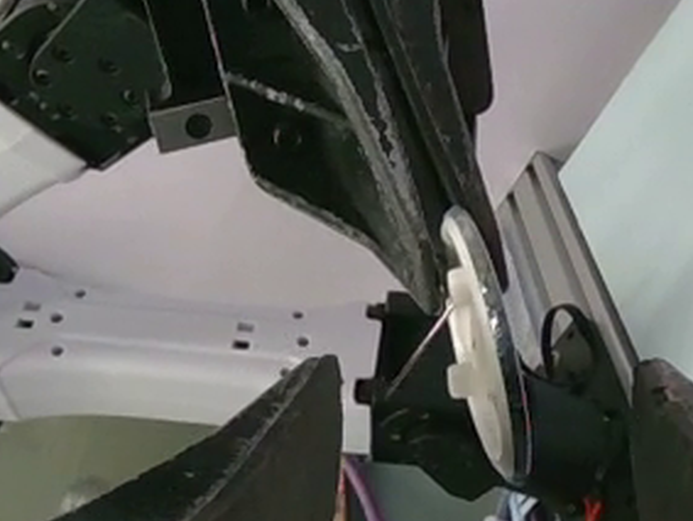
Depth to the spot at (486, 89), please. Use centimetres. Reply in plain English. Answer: The depth of the spot at (486, 89) is 23 centimetres.
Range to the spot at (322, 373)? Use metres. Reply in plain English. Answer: In camera coordinates, the spot at (322, 373) has a depth of 0.13 metres.
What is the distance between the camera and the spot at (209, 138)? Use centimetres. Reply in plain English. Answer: From the lens, the spot at (209, 138) is about 23 centimetres away.
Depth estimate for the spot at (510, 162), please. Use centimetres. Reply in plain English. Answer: In camera coordinates, the spot at (510, 162) has a depth of 79 centimetres.
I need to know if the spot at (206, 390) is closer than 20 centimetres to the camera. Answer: no
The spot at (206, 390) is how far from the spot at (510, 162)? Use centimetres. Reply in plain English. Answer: From the spot at (510, 162) to the spot at (206, 390) it is 40 centimetres.
